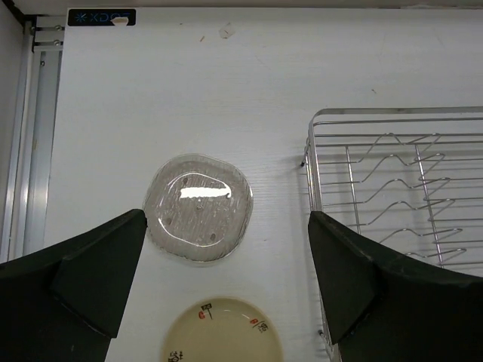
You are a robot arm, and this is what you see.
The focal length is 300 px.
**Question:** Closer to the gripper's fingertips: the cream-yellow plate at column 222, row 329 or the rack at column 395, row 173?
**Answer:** The cream-yellow plate

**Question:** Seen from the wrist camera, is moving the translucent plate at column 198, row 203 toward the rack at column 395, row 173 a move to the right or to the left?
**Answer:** Right

